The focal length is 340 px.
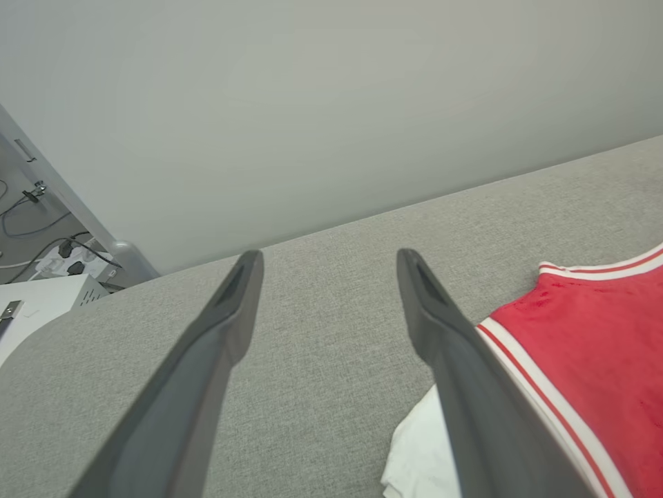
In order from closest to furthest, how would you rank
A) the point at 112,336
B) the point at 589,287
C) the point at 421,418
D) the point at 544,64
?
the point at 421,418 < the point at 589,287 < the point at 112,336 < the point at 544,64

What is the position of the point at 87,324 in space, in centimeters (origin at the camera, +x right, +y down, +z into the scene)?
(-24.8, 7.6, 32.9)

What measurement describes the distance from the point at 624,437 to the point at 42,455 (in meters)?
0.397

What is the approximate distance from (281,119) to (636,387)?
17.78 inches

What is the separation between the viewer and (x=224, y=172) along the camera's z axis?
20.04 inches

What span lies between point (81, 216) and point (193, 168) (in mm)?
210

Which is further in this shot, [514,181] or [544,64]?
[544,64]

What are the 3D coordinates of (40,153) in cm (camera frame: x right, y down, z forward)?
(-39.8, -13.1, 42.9)

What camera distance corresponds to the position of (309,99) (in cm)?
45.1

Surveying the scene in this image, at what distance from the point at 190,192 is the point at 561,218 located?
48.9cm

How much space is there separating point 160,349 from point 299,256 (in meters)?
0.151

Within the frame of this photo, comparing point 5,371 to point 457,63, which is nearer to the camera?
point 5,371

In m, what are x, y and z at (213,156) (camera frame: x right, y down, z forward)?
(-0.173, -0.137, 0.485)

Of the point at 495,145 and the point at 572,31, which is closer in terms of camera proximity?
the point at 572,31

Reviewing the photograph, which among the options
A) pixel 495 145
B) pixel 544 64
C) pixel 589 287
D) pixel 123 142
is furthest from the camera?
pixel 495 145

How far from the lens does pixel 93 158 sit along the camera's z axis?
0.449m

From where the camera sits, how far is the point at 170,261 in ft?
2.063

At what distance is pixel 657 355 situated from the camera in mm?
229

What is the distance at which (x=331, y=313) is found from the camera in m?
0.286

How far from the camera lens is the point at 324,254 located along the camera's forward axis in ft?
1.118

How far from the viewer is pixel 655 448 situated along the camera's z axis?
19.3cm

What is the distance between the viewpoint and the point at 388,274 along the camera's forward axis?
308 millimetres

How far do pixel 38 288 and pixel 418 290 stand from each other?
32.04 inches
